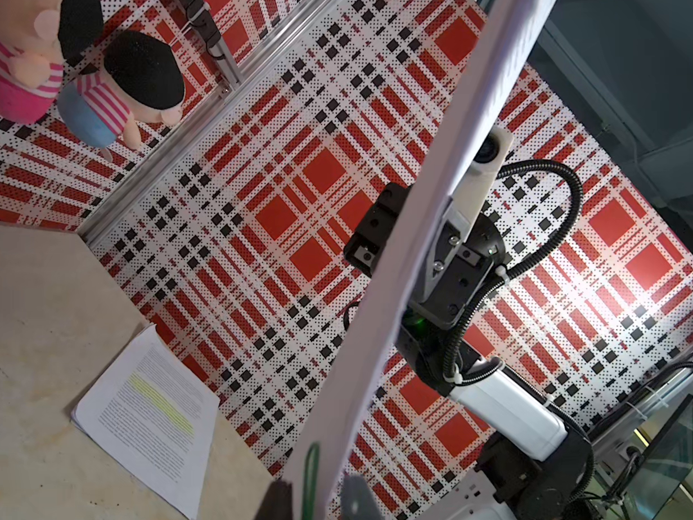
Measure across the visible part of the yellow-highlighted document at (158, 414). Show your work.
True size ≈ 21.3 cm
Edges: (107, 369), (207, 456)
Size in pixels = √((207 − 107)² + (456 − 369)²) = 133 px
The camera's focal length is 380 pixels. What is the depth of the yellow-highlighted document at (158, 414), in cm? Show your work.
Depth = focal length × true size / size in pixels = 380 × 21.3 / 133 = 60.9 cm
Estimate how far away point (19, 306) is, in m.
0.531
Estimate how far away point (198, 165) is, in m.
0.853
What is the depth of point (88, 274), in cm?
72.5
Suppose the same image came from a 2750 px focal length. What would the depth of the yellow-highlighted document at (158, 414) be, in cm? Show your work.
Depth = focal length × true size / size in pixels = 2750 × 21.3 / 133 = 440.4 cm
